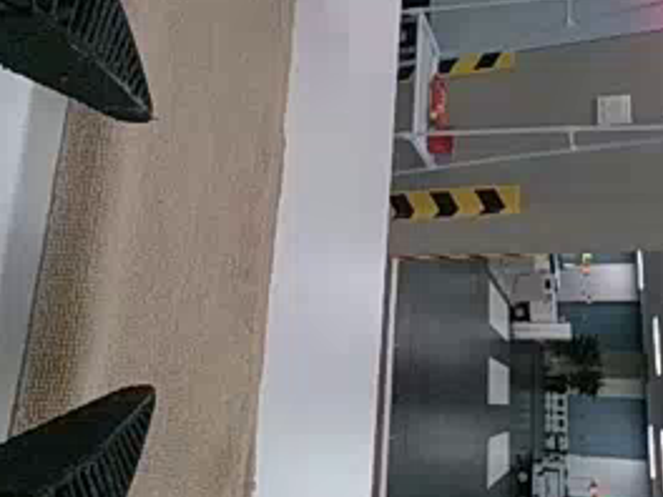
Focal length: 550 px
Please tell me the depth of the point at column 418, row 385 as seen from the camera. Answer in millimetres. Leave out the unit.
3767
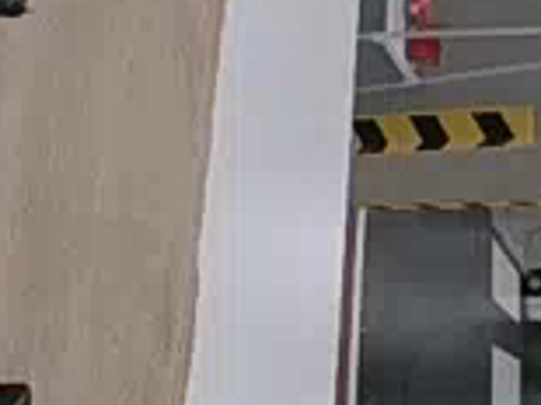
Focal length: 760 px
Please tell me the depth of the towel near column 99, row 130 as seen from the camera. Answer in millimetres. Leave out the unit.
312
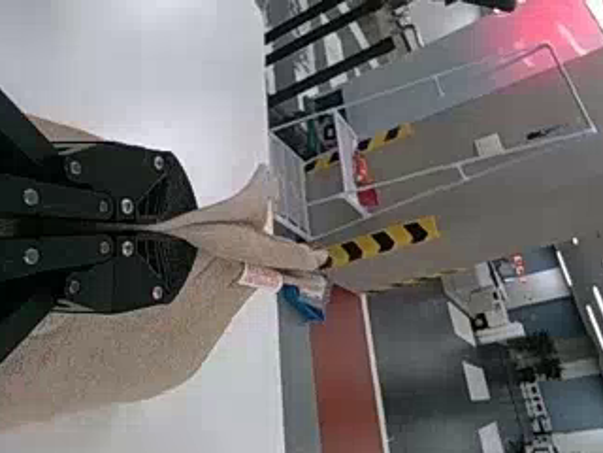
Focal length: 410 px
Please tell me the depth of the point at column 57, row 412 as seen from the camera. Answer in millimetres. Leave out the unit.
271
